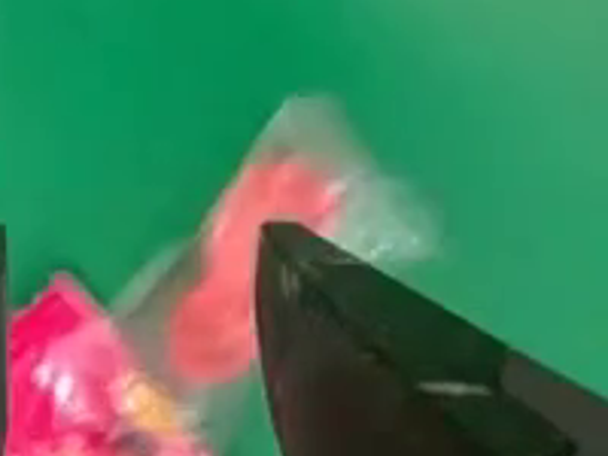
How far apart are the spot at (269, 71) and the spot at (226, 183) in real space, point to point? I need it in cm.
2.4 cm
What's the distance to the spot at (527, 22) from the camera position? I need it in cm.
19.1 cm
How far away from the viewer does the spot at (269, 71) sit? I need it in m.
0.191 m
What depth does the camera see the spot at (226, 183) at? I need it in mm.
197 mm
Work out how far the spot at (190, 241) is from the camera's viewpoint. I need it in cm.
20.0 cm
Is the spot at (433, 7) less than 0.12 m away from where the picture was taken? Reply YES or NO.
NO
